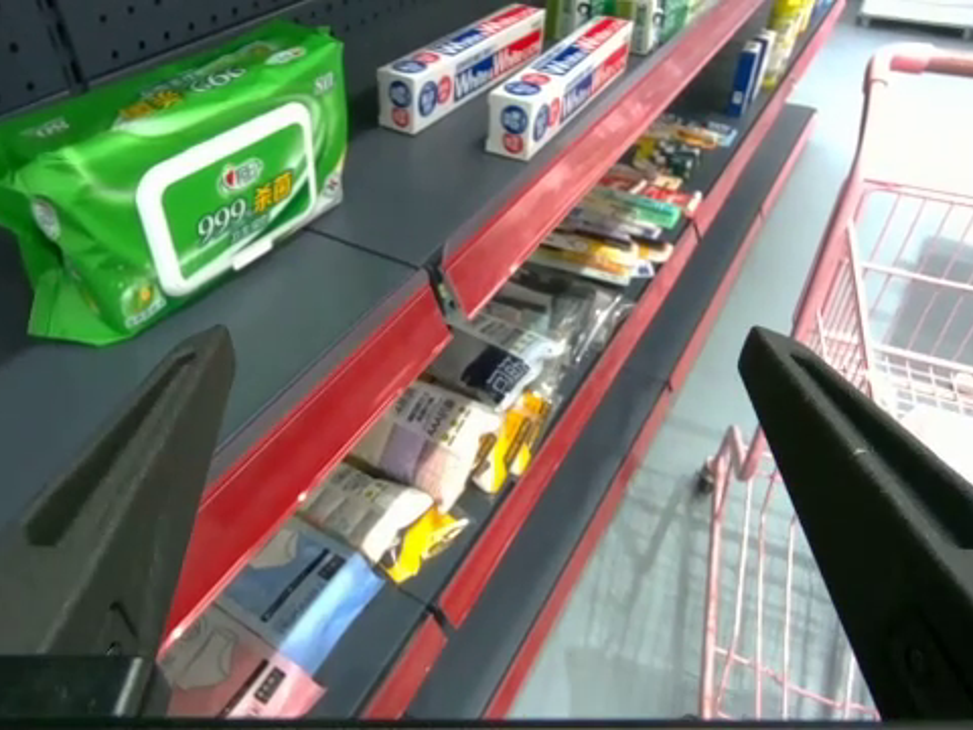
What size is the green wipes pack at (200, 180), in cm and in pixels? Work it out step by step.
Actual size ≈ 18.5 cm
Edge pixels: (21, 244), (346, 129)
Size in the image = √((346 - 21)² + (244 - 129)²) = 345 px
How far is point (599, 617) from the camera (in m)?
1.185
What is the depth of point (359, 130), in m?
0.526
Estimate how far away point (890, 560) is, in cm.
9.1
